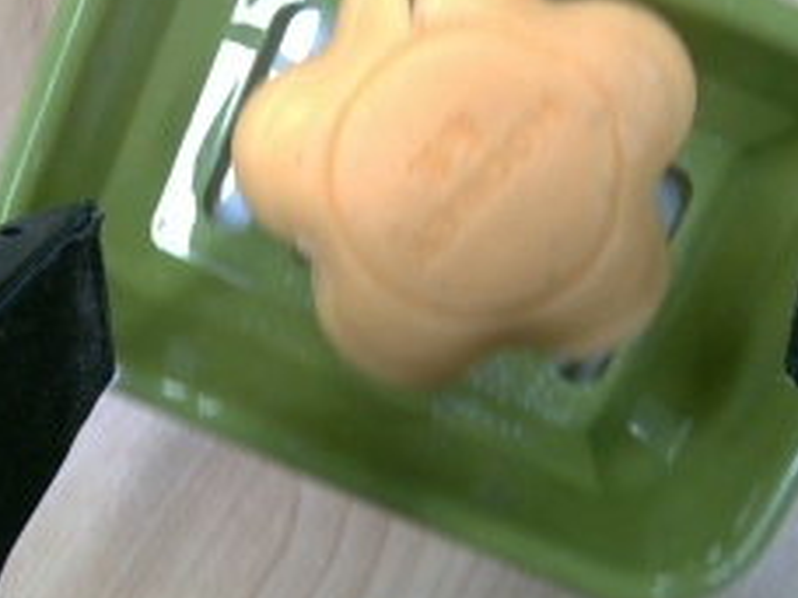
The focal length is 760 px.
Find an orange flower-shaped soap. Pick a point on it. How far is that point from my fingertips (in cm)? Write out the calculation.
Where the fingertips would meet: at (440, 267), depth ≈ 11.2 cm
Orange flower-shaped soap: at (470, 145), depth ≈ 8.9 cm
Forward = object depth - fingertip depth = 8.9 - 11.2 = -2.3 cm
Right of the fingertips ≈ 0.1 cm
Down from the fingertips ≈ -1.6 cm
Distance = √(forward² + right² + down²) = √((-2.3)² + 0.1² + (-1.6)²) = 2.8 cm
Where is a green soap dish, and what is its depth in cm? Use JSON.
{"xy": [155, 33], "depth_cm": 11.8}
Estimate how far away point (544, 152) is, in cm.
8.9
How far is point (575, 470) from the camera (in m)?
0.128
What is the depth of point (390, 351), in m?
0.096
